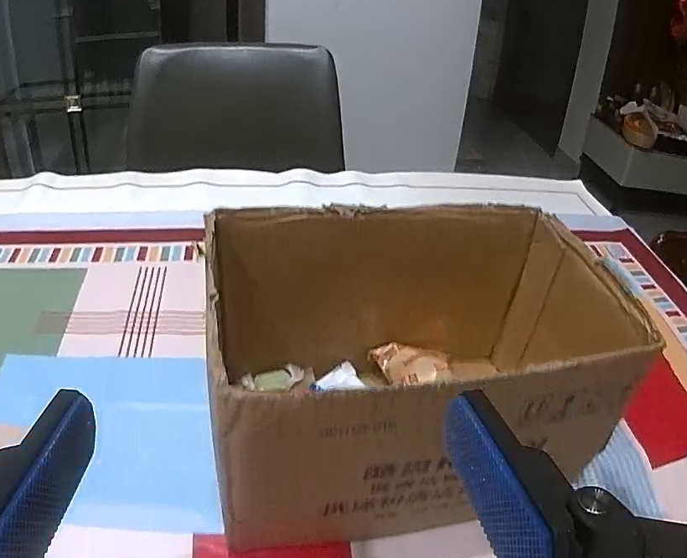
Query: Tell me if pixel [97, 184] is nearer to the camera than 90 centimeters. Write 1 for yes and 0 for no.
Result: 1
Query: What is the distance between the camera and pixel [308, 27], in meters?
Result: 1.218 meters or so.
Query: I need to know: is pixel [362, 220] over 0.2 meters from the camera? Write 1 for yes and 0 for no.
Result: 1
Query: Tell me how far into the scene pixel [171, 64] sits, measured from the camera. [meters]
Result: Depth: 0.816 meters.
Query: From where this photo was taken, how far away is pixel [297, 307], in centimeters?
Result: Approximately 34.5 centimeters.
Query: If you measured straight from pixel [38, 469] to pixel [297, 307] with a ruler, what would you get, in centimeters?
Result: They're about 27.0 centimeters apart.
